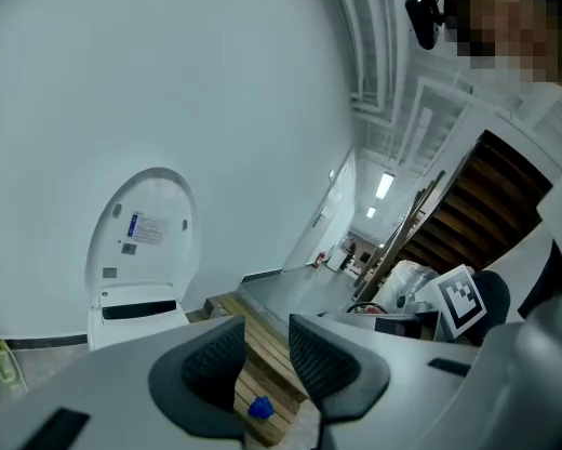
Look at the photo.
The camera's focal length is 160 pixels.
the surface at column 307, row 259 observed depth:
313.3 centimeters
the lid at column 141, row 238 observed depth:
47.6 centimeters
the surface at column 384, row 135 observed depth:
201.0 centimeters
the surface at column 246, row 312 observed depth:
127.8 centimeters
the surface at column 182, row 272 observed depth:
63.1 centimeters
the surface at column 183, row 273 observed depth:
63.1 centimeters
